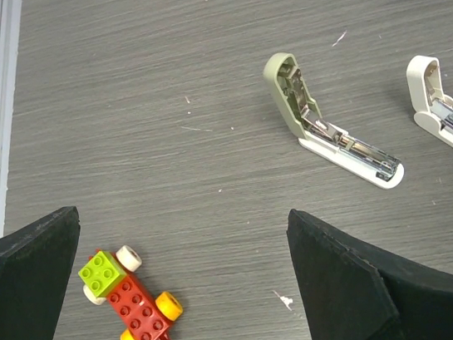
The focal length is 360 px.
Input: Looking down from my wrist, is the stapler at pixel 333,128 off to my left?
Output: No
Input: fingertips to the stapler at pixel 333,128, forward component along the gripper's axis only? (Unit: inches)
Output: Around 6.7 inches
